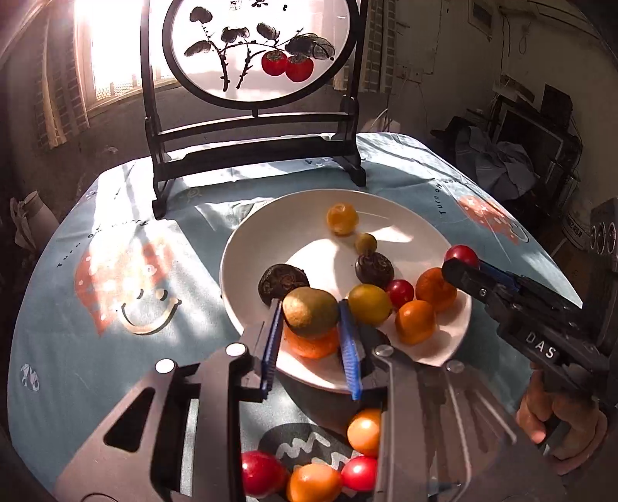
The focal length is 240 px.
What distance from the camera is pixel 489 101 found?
95.6 centimetres

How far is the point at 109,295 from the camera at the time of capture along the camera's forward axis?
19.5cm

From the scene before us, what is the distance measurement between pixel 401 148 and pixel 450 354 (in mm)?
522

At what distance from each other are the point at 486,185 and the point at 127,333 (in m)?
1.163

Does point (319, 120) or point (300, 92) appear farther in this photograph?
point (319, 120)

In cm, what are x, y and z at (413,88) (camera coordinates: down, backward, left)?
(-79.9, -93.3, -53.5)

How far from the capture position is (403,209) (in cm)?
30.1

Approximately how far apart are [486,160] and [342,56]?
919 mm

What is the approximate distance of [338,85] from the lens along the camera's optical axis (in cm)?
69.8

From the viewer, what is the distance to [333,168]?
17.21 inches

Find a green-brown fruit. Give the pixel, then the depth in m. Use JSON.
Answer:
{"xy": [310, 311], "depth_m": 0.106}

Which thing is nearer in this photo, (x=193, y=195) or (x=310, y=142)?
(x=193, y=195)

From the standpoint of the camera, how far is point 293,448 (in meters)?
0.127

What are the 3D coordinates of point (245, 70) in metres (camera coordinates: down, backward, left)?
(-0.268, -0.282, 0.097)

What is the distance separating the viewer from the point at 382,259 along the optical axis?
23.6 cm

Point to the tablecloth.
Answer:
(115, 347)

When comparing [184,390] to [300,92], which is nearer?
[184,390]

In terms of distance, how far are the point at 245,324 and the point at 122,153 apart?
3.399 feet

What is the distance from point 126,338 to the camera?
0.169m
